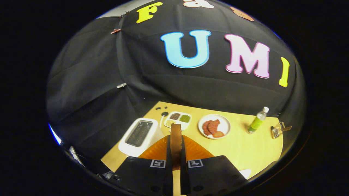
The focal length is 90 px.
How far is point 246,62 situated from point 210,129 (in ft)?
1.699

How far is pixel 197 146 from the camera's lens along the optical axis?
4.06 inches

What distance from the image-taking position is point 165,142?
4.56 inches

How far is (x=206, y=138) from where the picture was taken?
0.436 m

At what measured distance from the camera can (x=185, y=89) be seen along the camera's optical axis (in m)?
0.678

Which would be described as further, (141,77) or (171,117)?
(141,77)

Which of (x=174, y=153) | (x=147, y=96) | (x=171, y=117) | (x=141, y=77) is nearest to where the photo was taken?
(x=174, y=153)

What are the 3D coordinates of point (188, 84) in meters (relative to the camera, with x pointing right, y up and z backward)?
(0.084, 0.145, -0.639)

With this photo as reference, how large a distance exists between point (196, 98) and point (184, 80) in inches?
6.96

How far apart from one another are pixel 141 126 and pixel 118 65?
771 mm

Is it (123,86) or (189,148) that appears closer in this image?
(189,148)

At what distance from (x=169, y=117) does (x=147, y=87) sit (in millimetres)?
433

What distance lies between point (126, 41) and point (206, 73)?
2.700 feet

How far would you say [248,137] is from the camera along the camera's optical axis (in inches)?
14.33

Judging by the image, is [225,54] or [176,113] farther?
[176,113]

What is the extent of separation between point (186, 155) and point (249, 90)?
0.643 metres

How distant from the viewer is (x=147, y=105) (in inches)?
38.08

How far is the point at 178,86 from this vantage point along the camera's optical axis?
2.247 feet

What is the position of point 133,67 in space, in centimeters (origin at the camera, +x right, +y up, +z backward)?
(-41.5, 37.5, -73.4)

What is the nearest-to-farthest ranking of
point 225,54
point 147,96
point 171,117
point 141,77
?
point 225,54, point 171,117, point 141,77, point 147,96

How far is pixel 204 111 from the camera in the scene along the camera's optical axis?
25.17 inches

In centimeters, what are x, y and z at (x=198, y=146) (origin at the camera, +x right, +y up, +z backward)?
(2.8, -6.9, -10.4)

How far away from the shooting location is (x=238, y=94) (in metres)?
0.524
